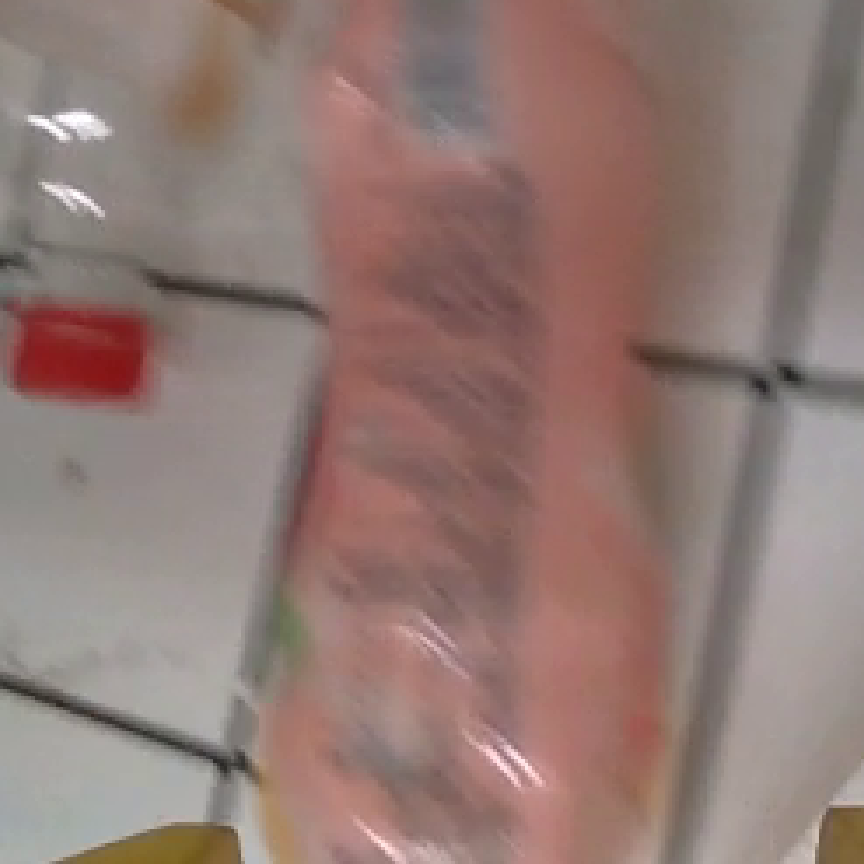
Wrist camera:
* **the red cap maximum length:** 2.7 centimetres
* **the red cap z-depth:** 28.2 centimetres
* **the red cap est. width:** 1.9 centimetres
